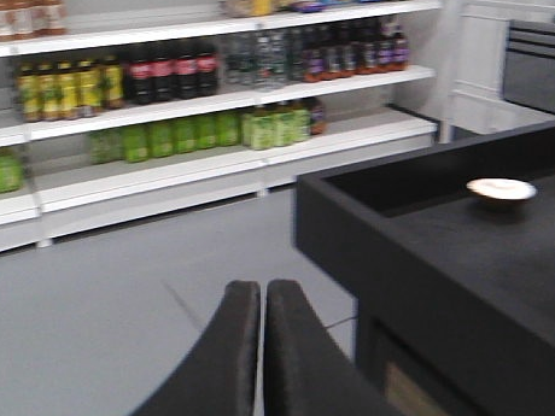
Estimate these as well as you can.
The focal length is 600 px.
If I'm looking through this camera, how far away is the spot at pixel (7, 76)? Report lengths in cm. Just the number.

237.1

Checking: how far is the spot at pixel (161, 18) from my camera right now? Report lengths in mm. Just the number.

2553

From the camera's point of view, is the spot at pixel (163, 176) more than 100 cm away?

Yes.

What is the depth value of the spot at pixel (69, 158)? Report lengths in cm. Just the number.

258.9

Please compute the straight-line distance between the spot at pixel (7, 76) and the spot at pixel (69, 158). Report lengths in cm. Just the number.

42.1

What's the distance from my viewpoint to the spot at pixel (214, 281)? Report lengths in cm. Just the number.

201.2

